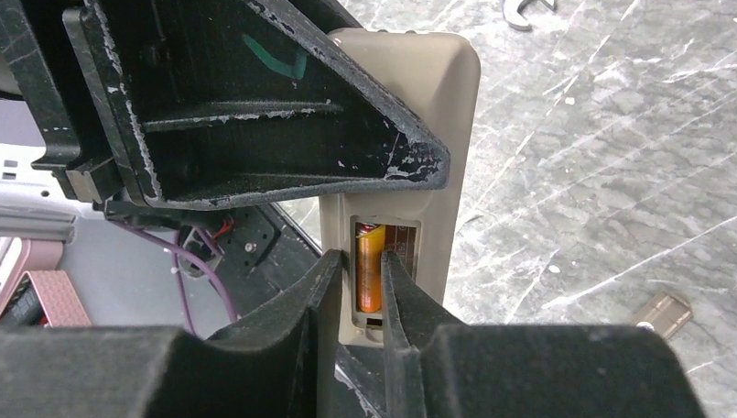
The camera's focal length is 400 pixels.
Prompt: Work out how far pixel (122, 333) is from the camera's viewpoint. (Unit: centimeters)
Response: About 3.4 centimetres

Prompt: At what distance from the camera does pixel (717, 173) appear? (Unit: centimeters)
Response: About 27.9 centimetres

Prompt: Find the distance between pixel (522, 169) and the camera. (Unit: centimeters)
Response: About 34.3 centimetres

